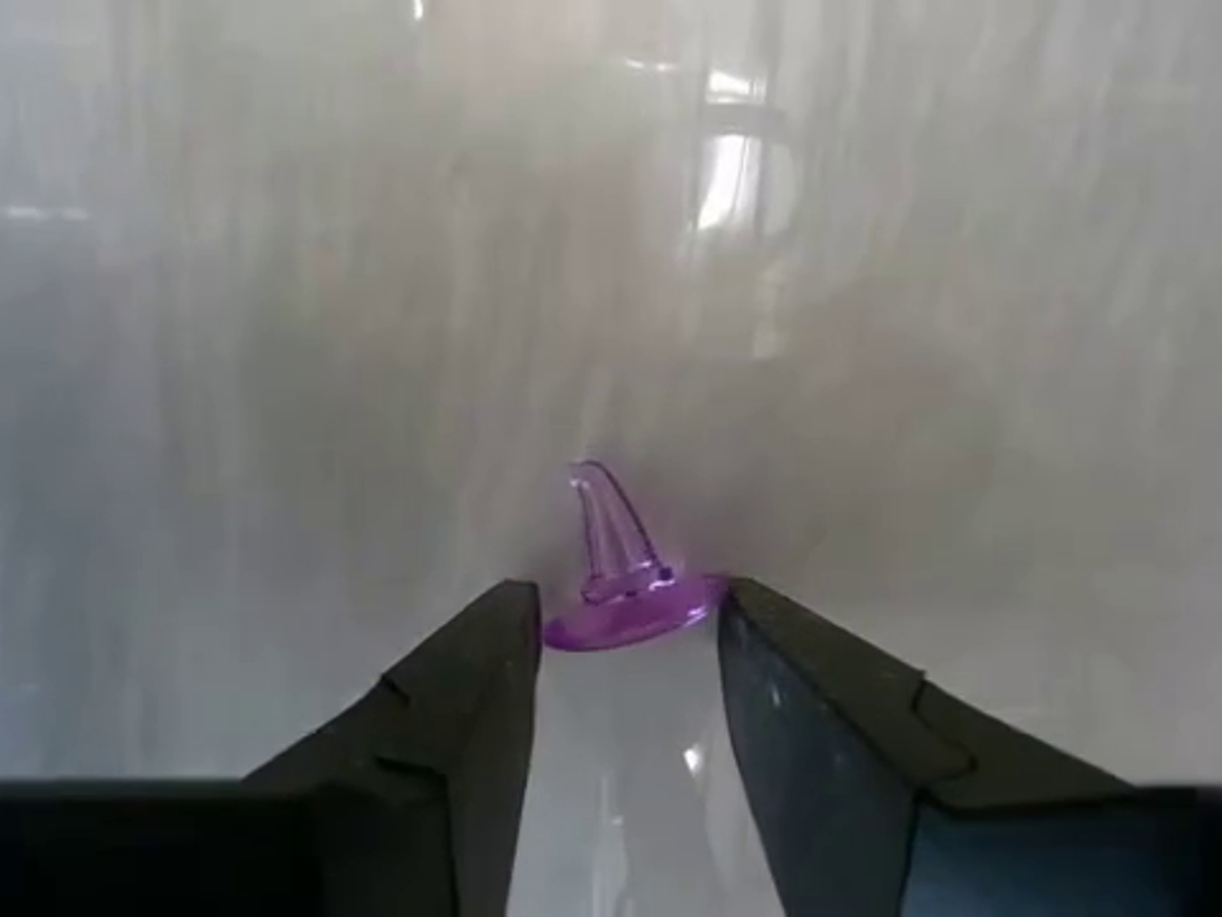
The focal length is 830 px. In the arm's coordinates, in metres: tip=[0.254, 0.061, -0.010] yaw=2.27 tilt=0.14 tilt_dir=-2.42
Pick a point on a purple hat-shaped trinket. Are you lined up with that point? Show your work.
Purple hat-shaped trinket: at (642, 599)
Where the gripper would land: (628, 610)
Error right in the picture ~ 0.002 m
Error up in the picture ~ 0.004 m
Picture right, in the arm's axes = (cos(yaw), sin(yaw)) = (cos(2.27), sin(2.27)) = (-0.644, 0.765)
Picture up, in the arm's axes = (-sin(yaw), cos(yaw)) = (-0.765, -0.644)
Move = error right * picture right + error up * picture up = 0.002 * (-0.644, 0.765) + 0.004 * (-0.765, -0.644) = (-0.004, -0.001) m
Goal = tip + move = (0.254, 0.061) + (-0.004, -0.001) = (0.250, 0.060) m
Length of the move = sqrt((-0.004)**2 + (-0.001)**2) = 0.004 m
Lined up (within 0.02 m)? 0.004 < 0.02, so yes
